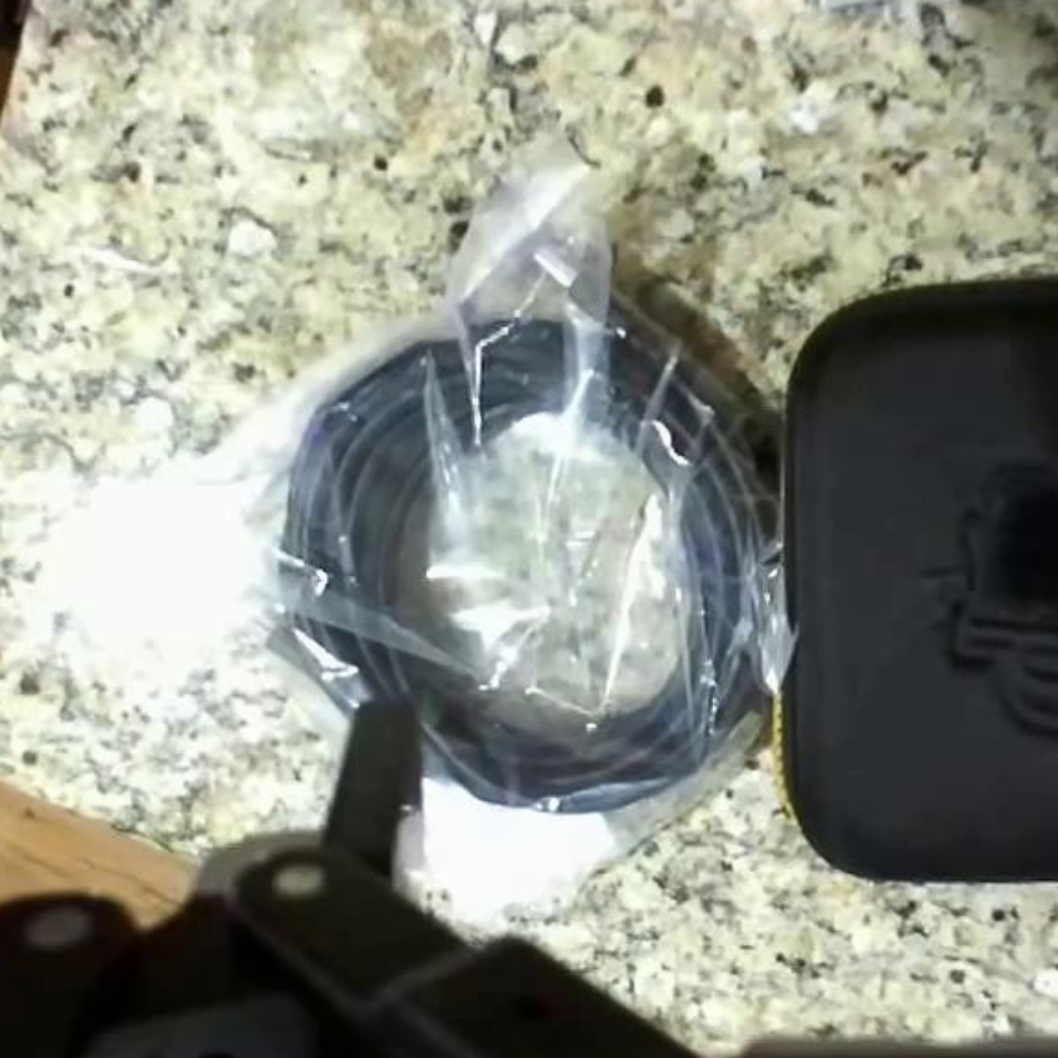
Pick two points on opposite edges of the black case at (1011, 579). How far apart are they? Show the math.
True size ≈ 13.3 cm
Opposite edges: (1002, 880), (1020, 280)
Size in the image = √((1020 − 1002)² + (880 − 280)²) = 600 px
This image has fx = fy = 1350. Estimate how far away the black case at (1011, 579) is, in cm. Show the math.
Depth = focal length × true size / size in the image = 1350 × 13.3 / 600 = 29.9 cm
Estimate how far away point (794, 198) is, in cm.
34.5
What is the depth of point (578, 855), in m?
0.37
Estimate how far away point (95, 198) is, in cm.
37.4
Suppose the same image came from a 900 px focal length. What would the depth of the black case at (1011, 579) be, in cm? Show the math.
Depth = focal length × true size / size in the image = 900 × 13.3 / 600 = 19.9 cm
